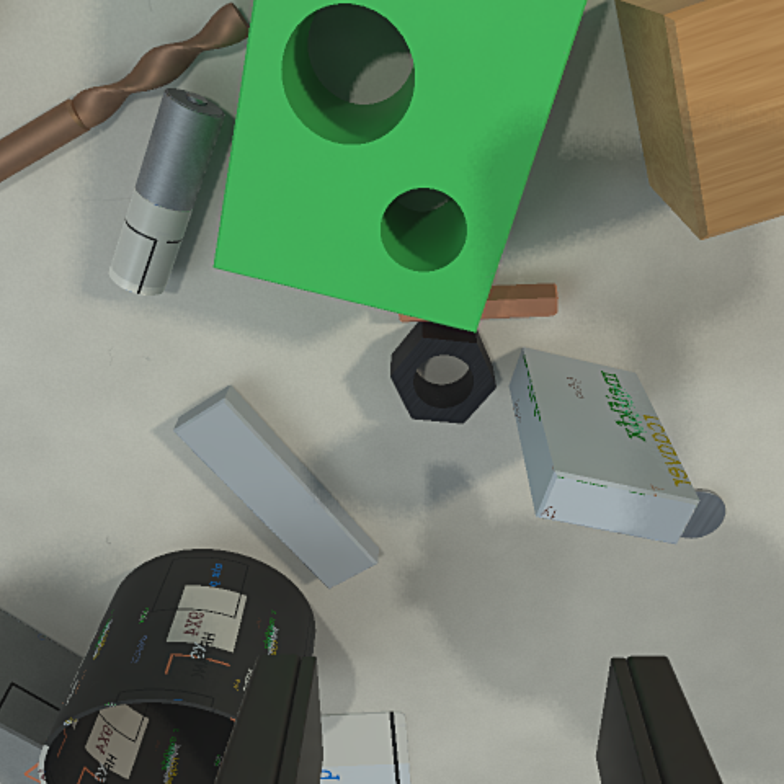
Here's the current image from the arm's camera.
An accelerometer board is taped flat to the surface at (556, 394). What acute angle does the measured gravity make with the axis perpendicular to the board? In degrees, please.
90 degrees.
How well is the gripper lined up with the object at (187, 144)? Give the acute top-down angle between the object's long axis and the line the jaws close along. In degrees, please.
65 degrees.
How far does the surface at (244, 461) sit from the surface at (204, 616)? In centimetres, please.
4.8 cm.
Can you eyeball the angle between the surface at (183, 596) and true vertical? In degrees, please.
1 degree.
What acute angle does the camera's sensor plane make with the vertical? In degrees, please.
60 degrees.
